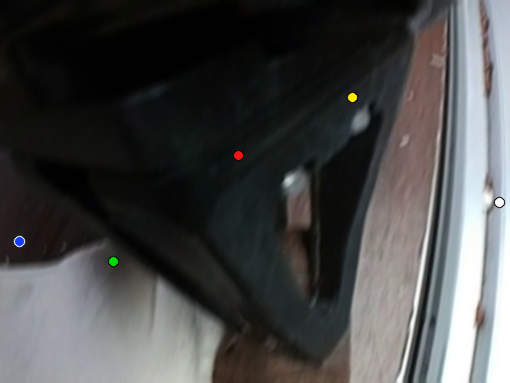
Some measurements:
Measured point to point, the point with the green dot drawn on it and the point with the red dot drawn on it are 9.5 cm apart.
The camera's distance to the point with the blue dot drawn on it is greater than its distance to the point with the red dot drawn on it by 8.6 cm.
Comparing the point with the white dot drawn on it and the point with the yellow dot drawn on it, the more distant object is the point with the white dot drawn on it.
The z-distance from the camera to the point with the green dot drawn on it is 13.3 cm.
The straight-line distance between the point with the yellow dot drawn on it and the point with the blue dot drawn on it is 12.1 cm.
